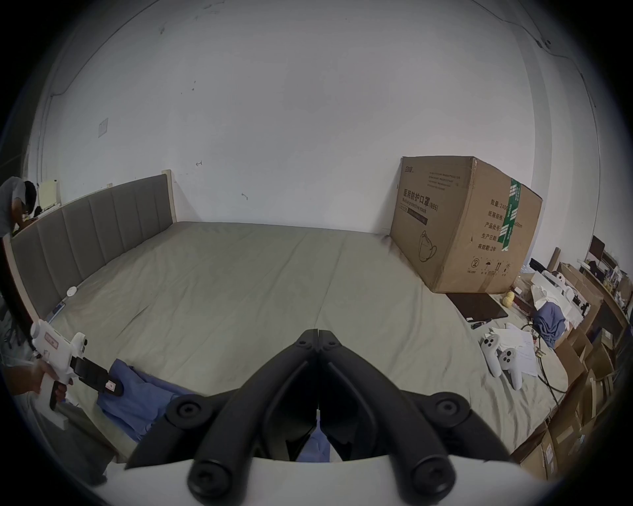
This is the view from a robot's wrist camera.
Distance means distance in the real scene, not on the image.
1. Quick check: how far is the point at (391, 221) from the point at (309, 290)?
0.801 m
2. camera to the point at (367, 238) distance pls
1.040 m
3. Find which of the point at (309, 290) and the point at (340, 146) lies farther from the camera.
the point at (340, 146)
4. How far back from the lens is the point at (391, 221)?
1.114 m
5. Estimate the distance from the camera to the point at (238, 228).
1.028 m
